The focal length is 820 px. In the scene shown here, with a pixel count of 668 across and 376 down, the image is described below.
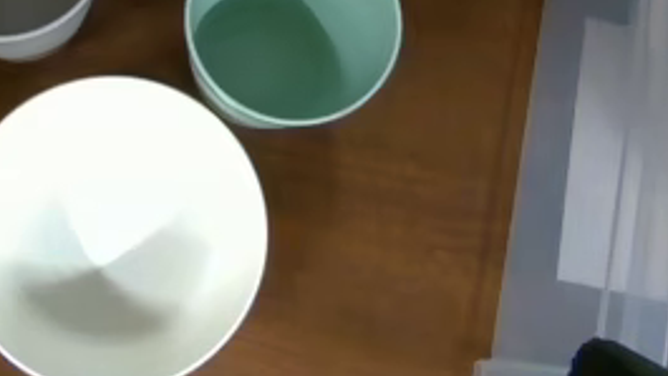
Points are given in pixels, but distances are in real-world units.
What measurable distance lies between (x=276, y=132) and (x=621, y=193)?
150 millimetres

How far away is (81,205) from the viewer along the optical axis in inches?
13.60

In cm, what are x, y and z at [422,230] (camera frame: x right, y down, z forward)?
(3.8, 1.8, 38.8)

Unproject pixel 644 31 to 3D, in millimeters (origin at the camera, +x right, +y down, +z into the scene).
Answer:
(102, -53, 292)

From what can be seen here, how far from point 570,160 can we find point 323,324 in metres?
0.14

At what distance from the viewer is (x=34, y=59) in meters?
0.34

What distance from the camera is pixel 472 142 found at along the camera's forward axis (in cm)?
39.7

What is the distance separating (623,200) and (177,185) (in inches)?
6.81

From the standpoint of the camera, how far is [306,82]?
1.226ft

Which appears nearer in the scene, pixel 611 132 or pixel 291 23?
pixel 291 23

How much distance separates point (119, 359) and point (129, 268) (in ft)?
0.14

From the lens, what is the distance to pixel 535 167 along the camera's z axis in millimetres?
403

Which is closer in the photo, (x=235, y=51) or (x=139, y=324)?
(x=139, y=324)

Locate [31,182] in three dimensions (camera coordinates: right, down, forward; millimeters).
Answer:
(-127, -1, 330)

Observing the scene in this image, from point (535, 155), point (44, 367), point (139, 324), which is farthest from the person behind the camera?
point (535, 155)

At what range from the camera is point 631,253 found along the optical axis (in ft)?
0.90

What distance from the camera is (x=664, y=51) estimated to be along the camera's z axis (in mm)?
275

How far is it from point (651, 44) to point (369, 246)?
0.15 m

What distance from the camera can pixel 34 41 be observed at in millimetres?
280

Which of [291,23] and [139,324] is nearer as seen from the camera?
[139,324]

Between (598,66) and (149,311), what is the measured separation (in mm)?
240

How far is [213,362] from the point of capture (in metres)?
0.36

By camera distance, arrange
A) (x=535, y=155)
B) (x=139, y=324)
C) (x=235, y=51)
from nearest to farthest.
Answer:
1. (x=139, y=324)
2. (x=235, y=51)
3. (x=535, y=155)
